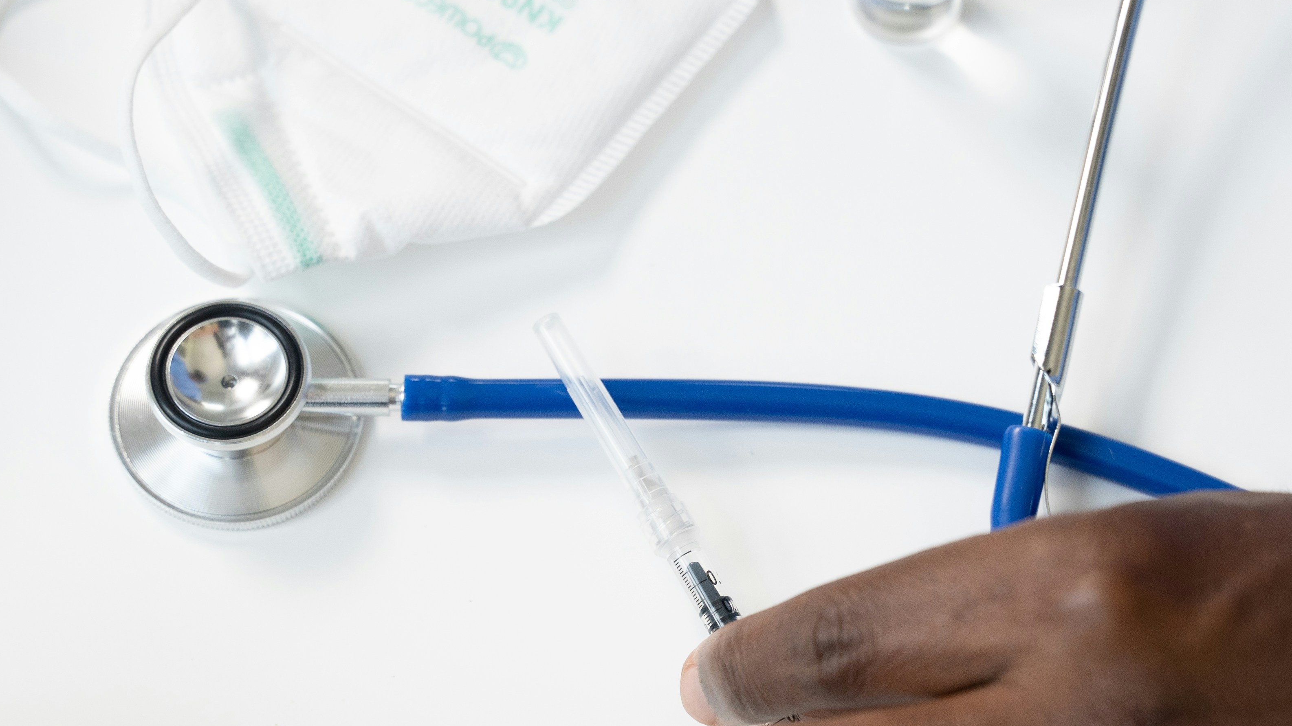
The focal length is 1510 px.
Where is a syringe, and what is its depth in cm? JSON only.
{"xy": [648, 493], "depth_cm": 27.1}
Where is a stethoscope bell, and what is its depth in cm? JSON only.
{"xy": [232, 414], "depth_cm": 28.0}
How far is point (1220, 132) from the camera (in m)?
0.31
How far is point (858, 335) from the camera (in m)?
0.30
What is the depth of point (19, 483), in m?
0.28
